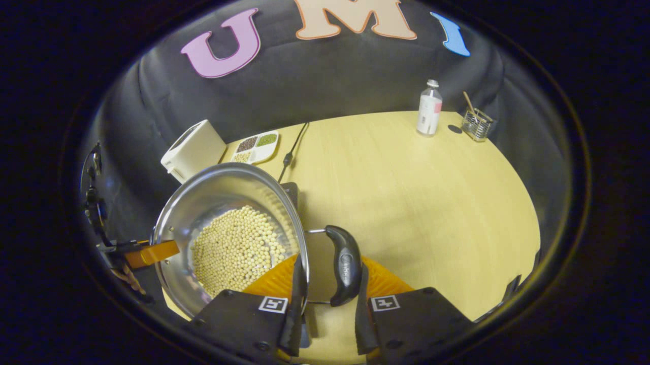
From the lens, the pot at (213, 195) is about twenty-one centimetres away.
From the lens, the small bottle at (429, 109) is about thirty-two centimetres away.
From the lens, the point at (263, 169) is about forty-two centimetres away.
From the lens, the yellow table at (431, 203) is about twenty-seven centimetres away.
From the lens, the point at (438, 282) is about eighteen centimetres away.
